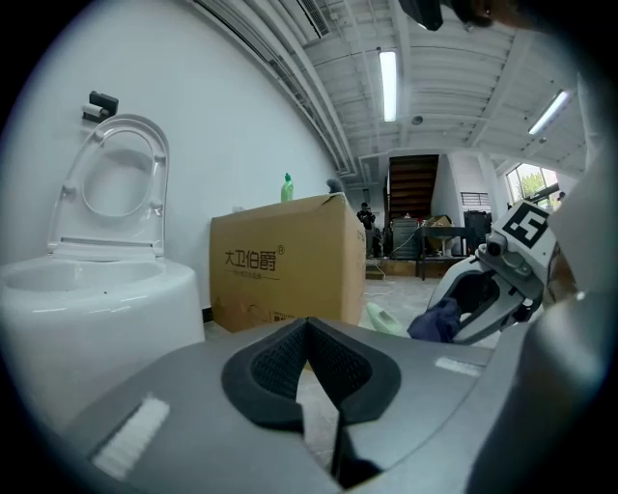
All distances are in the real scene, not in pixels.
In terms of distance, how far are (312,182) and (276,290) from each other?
1.972 meters

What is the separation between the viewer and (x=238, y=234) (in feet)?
2.145

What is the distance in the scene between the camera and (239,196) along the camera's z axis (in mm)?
1000

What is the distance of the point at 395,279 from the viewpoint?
216.8 cm

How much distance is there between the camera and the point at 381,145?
2638 mm

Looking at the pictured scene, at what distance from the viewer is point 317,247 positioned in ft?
1.567

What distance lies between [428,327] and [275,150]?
170.7 centimetres

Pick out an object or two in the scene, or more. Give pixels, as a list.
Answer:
- brush [388,318]

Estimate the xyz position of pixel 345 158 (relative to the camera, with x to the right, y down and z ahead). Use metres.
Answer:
(0.788, -1.908, 2.834)

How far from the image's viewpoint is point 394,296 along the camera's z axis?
4.355 feet

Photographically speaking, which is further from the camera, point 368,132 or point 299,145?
point 368,132

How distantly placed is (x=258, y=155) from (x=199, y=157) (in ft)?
1.850

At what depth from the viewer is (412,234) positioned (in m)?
2.475

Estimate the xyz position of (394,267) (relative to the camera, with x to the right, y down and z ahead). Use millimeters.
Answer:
(1635, 402, 2544)

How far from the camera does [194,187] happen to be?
2.270ft

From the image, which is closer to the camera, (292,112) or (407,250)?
(292,112)

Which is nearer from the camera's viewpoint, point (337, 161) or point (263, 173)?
point (263, 173)

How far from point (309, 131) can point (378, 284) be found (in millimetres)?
2621
